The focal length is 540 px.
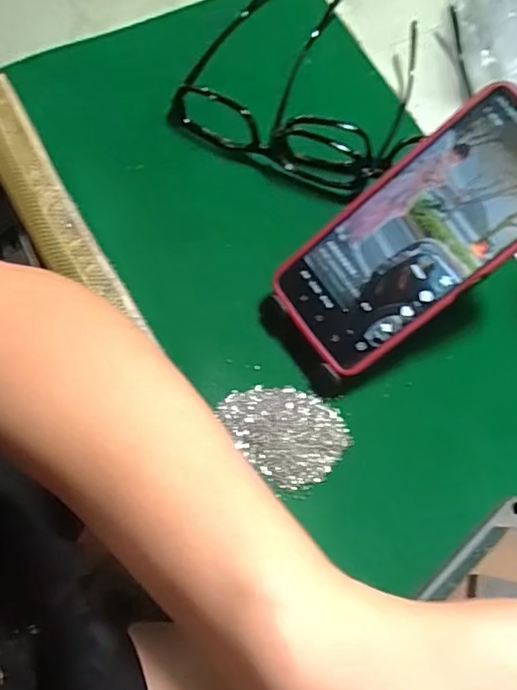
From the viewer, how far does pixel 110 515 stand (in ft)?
0.58

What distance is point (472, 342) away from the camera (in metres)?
0.35

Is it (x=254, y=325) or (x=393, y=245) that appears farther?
(x=254, y=325)

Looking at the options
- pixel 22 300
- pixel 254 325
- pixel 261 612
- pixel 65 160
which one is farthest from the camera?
pixel 65 160

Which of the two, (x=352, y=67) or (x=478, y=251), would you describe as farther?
(x=352, y=67)

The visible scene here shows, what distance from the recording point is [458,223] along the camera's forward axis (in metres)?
0.30

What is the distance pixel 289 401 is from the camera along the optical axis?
1.084 feet

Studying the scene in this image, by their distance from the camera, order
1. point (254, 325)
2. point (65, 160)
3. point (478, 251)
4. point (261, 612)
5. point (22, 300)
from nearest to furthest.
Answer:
point (261, 612) < point (22, 300) < point (478, 251) < point (254, 325) < point (65, 160)

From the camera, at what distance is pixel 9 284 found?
0.23 meters

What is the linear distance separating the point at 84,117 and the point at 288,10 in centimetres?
18.3

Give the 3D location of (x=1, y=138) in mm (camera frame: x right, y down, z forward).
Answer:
(-167, -133, 384)

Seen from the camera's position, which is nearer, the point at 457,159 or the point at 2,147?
the point at 457,159

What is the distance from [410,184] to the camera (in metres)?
0.31

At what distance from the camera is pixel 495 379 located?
0.36 m

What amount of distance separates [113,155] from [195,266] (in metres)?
0.10

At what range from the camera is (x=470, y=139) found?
1.001 ft

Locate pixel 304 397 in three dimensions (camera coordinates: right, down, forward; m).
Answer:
(0.030, 0.035, 0.332)

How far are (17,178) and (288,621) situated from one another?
351 millimetres

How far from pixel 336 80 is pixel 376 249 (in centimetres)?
18.2

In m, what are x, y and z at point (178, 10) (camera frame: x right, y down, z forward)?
(-0.056, -0.245, 0.435)

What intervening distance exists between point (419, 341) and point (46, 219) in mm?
255

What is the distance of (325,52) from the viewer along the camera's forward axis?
0.43m

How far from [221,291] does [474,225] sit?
159 mm
